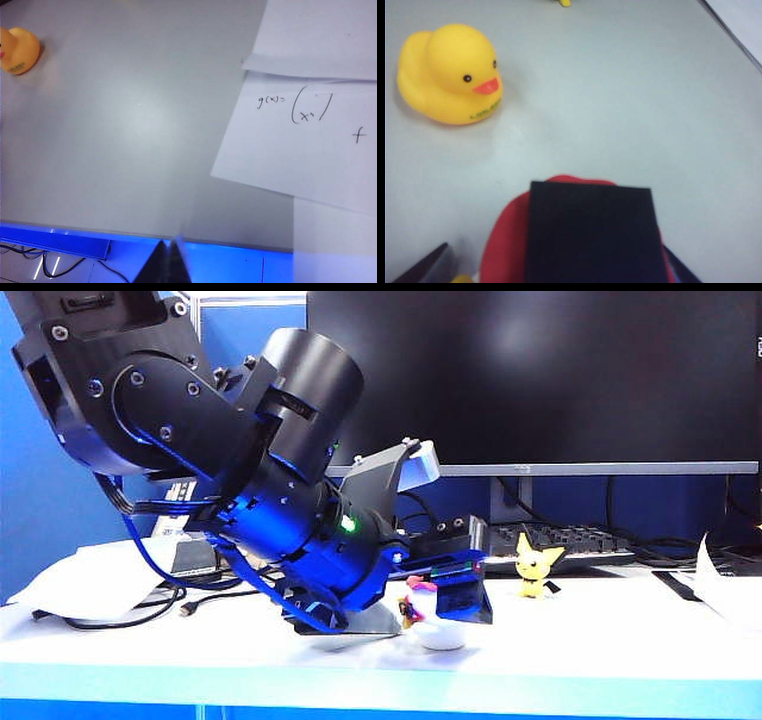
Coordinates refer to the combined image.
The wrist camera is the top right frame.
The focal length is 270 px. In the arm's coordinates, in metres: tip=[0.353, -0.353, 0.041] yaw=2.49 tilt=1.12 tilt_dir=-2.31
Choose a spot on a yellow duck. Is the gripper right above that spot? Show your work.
Yellow duck: at (450, 73)
Going straight down, the gripper lands at: (548, 257)
Error right in the image: about -0.046 m
Error up in the image: about 0.058 m
Image right, in the arm's axes = (cos(yaw), sin(yaw)) = (cos(2.49), sin(2.49)) = (-0.795, 0.606)
Image up, in the arm's axes = (-sin(yaw), cos(yaw)) = (-0.606, -0.795)
Move = error right * image right + error up * image up = -0.046 * (-0.795, 0.606) + 0.058 * (-0.606, -0.795) = (0.001, -0.074) m
Goal = tip + move = (0.353, -0.353) + (0.001, -0.074) = (0.354, -0.427) m
Distance to move = sqrt(0.001^2 + (-0.074)^2) = 0.074 m
Lined up (within 0.02 m)? 0.074 >= 0.02, so no
